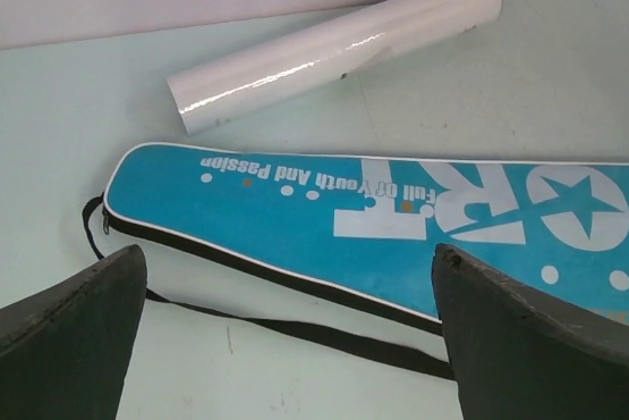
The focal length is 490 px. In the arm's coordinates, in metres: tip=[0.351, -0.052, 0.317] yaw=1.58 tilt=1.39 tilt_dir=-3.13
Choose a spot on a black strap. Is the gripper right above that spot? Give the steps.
Black strap: at (376, 350)
Spot straight below the gripper: (295, 391)
Error right in the image ≈ 0.072 m
Error up in the image ≈ 0.033 m
Image right, in the arm's axes = (cos(yaw), sin(yaw)) = (cos(1.58), sin(1.58)) = (-0.009, 1.000)
Image up, in the arm's axes = (-sin(yaw), cos(yaw)) = (-1.000, -0.009)
Move = error right × image right + error up × image up = 0.072 × (-0.009, 1.000) + 0.033 × (-1.000, -0.009) = (-0.034, 0.072) m
New position = tip + move = (0.351, -0.052) + (-0.034, 0.072) = (0.317, 0.020) m
Length of the move = √((-0.034)² + 0.072²) = 0.080 m
Lined up (within 0.02 m)? 0.080 ≥ 0.02, so no
